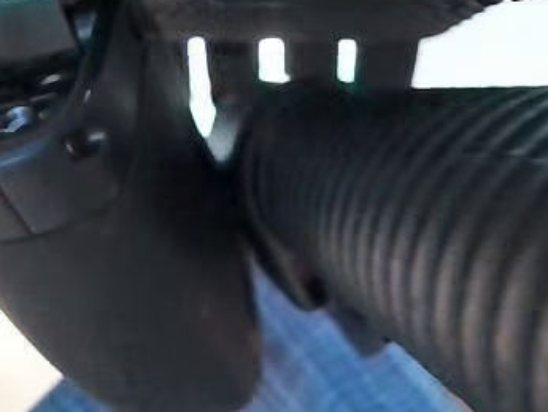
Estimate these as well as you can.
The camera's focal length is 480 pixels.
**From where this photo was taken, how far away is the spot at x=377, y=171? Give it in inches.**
2.6 in

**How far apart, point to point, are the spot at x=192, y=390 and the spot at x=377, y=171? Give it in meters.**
0.052 m

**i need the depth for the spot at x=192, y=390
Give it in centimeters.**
8.6 cm

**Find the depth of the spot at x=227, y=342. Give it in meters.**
0.088 m

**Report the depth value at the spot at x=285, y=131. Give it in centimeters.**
8.8 cm

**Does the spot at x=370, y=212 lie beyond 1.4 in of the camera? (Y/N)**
Y

